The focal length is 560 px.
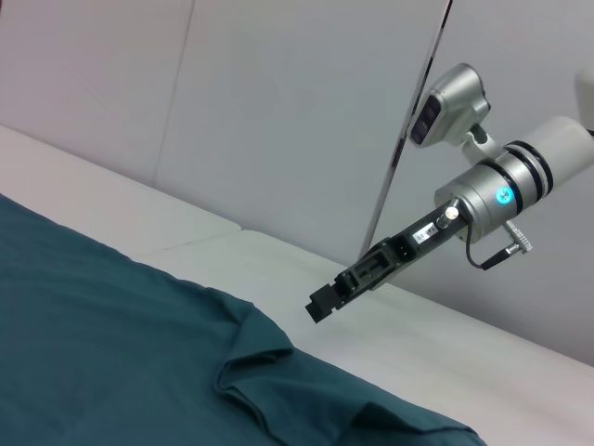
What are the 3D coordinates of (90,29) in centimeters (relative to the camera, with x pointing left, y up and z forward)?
(33.7, 33.3, 96.1)

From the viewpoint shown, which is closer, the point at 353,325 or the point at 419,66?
the point at 353,325

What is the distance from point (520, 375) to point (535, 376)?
2.3 centimetres

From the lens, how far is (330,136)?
0.83m

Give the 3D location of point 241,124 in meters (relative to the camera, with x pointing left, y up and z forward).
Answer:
(0.077, 0.160, 0.883)

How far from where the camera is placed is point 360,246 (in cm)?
83.6

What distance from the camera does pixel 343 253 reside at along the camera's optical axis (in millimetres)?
846

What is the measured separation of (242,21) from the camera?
2.826ft

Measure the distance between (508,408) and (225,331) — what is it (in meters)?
0.27

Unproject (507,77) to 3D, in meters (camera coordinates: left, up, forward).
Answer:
(-0.280, 0.194, 0.738)

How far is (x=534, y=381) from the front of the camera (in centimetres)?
61.2

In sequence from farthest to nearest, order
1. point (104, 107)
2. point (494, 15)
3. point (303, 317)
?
point (104, 107)
point (494, 15)
point (303, 317)

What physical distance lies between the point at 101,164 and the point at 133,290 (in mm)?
527

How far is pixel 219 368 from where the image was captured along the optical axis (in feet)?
1.43

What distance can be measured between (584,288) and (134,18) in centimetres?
78.2

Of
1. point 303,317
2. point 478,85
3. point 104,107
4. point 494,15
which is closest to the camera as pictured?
point 478,85

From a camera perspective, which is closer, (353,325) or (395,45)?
(353,325)

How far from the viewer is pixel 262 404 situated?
406 mm

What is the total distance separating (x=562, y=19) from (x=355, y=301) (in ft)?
1.43

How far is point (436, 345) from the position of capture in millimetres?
634

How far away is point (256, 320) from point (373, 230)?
13.93 inches

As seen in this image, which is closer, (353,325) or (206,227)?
(353,325)

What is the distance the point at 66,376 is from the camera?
14.85 inches
